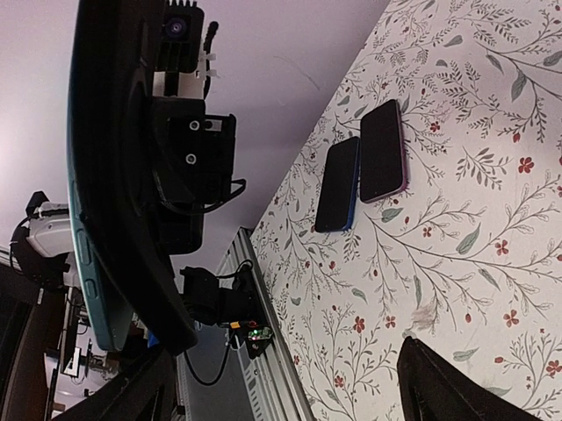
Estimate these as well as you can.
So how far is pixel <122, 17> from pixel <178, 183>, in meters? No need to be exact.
Around 0.11 meters, point to point.

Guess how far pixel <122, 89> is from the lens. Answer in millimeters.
69 millimeters, roughly.

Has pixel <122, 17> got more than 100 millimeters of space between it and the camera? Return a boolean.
False

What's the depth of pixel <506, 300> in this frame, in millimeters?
Pixel <506, 300> sits about 195 millimeters away.

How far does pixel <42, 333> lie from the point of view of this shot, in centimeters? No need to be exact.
The camera is 300 centimeters from pixel <42, 333>.

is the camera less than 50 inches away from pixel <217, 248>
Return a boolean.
True

